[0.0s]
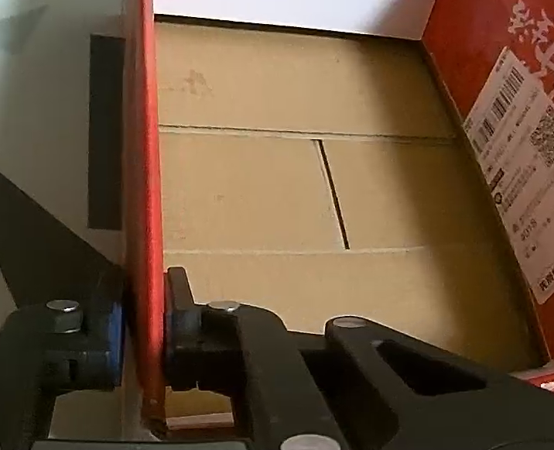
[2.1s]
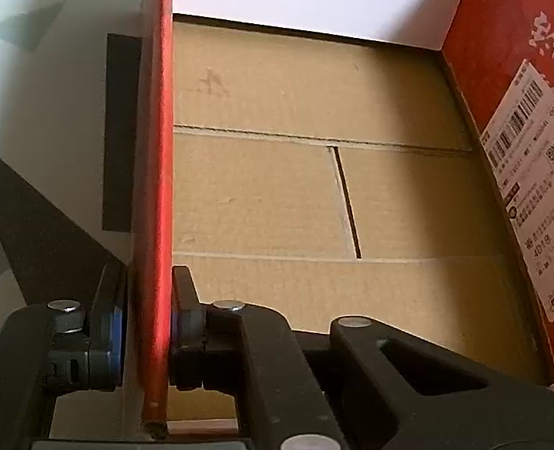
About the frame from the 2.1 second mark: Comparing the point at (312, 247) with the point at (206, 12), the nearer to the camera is the point at (312, 247).
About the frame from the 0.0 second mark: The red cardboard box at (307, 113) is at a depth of 34.5 centimetres.
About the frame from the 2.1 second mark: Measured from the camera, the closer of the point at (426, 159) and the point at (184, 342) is the point at (184, 342).
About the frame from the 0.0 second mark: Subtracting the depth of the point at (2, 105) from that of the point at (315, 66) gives 8.2 centimetres.
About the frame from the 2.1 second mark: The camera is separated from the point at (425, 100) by 37.6 centimetres.
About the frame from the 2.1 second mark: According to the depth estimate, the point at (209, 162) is 30.0 centimetres from the camera.
